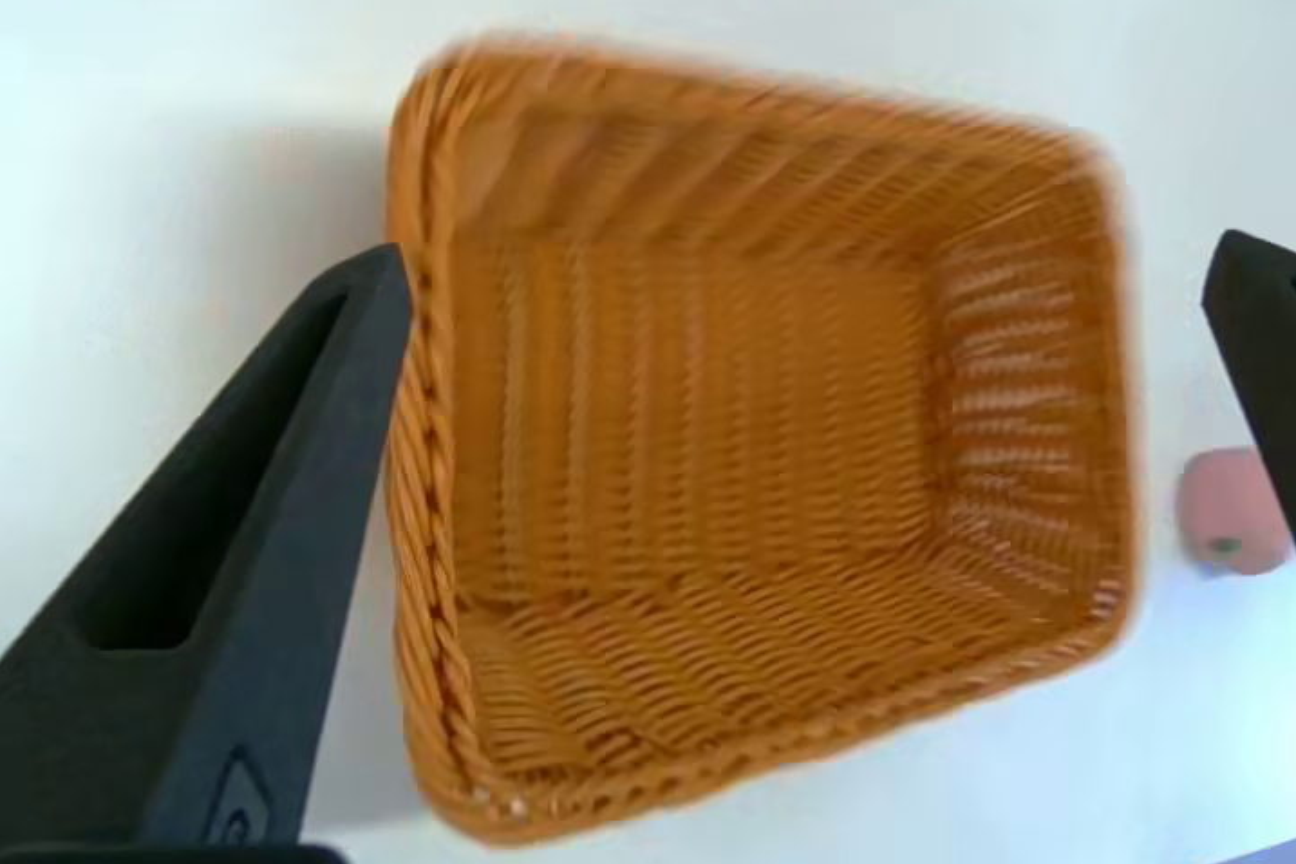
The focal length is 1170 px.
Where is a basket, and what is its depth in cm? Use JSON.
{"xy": [758, 456], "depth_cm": 42.5}
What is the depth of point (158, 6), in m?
0.33
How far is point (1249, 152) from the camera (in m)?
0.69
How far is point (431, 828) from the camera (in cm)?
35.5
